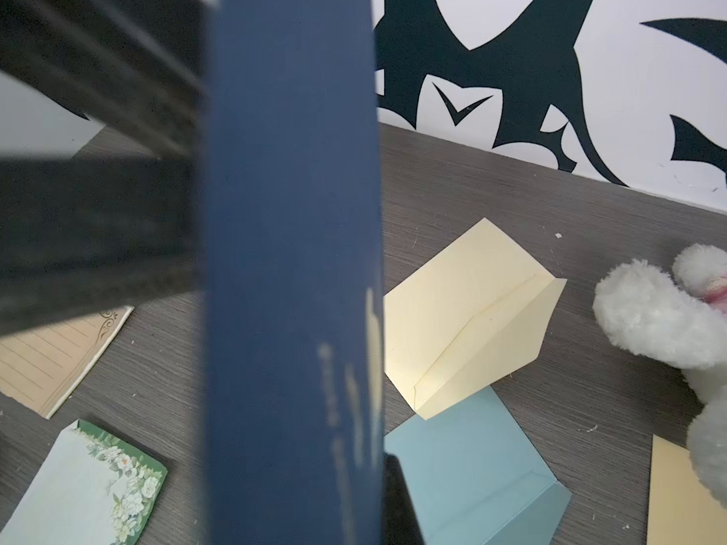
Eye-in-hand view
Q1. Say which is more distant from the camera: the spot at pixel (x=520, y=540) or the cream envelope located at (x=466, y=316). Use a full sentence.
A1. Checking the spot at pixel (x=520, y=540) against the cream envelope located at (x=466, y=316), the farther from the camera turns out to be the cream envelope located at (x=466, y=316).

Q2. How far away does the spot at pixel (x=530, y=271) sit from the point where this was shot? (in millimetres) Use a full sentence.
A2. The distance between the lens and the spot at pixel (x=530, y=271) is 372mm.

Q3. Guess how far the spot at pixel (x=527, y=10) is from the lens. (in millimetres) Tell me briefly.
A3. The spot at pixel (x=527, y=10) is at a depth of 363mm.

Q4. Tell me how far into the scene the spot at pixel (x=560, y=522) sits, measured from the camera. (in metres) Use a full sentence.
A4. The z-distance from the camera to the spot at pixel (x=560, y=522) is 0.259m.

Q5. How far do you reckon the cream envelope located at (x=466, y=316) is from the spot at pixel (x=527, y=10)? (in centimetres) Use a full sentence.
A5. The actual distance between the cream envelope located at (x=466, y=316) and the spot at pixel (x=527, y=10) is close to 32.5cm.

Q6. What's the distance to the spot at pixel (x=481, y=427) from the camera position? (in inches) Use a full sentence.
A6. From the viewpoint of this photo, the spot at pixel (x=481, y=427) is 11.8in away.

